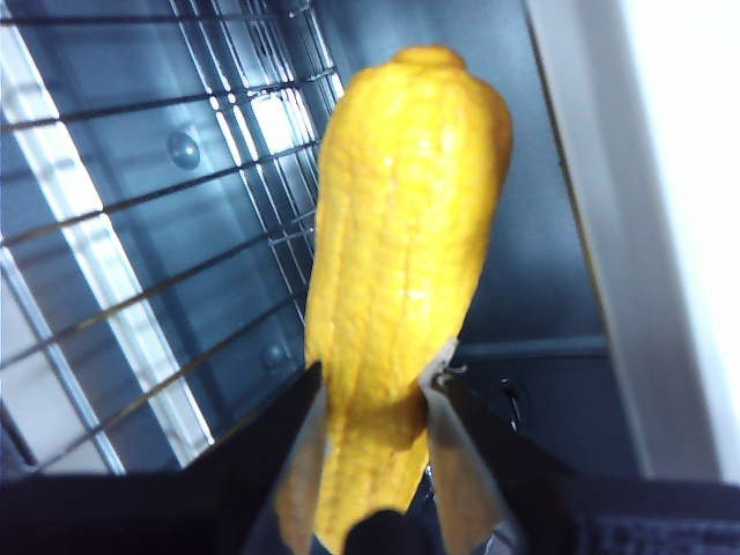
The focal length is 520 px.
* **camera-to-spot at pixel (339, 326) distance:** 4.6 in.
* **greater camera distance (the spot at pixel (396, 148), the spot at pixel (231, 223)):** The spot at pixel (231, 223).
* **point-to-point distance the spot at pixel (445, 421)–the spot at pixel (298, 38):** 9.5 in.
